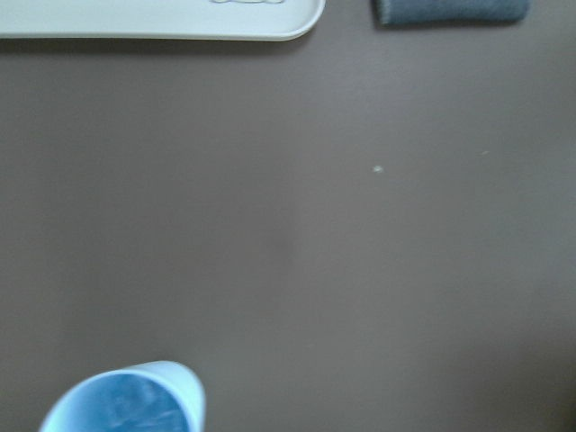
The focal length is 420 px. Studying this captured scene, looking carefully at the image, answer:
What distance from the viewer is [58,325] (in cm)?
28.5

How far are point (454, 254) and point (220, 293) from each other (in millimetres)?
172

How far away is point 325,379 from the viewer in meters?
0.288

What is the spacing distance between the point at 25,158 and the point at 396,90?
281mm

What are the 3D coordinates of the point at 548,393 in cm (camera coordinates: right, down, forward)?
(18.4, 12.7, 29.3)

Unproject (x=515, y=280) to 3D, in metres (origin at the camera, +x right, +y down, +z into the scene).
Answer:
(0.166, 0.048, 0.304)

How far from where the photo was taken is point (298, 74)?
0.321 m

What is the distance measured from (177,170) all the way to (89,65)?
10.7 centimetres

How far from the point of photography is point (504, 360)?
0.295m

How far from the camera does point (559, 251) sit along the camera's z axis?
309 millimetres

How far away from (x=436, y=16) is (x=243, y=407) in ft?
1.058

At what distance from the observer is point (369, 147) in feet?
1.032

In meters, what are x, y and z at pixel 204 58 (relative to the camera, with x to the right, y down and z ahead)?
(-0.065, -0.120, 0.319)

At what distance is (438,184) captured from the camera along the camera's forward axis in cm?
31.3

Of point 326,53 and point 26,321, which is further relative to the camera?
point 326,53

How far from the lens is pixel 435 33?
1.086ft

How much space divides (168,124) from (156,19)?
0.278ft

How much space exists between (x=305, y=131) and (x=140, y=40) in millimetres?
145

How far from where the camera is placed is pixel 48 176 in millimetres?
300

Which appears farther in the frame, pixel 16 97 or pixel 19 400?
pixel 16 97

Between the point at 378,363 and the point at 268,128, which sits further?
the point at 268,128
